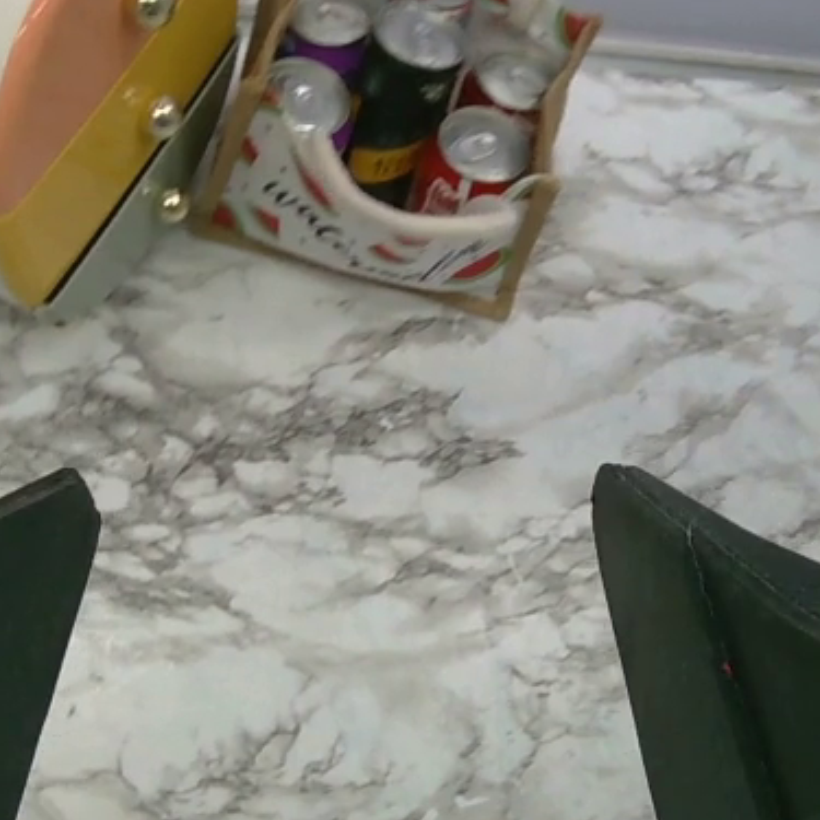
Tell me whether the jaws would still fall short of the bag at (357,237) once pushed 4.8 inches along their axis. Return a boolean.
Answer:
True
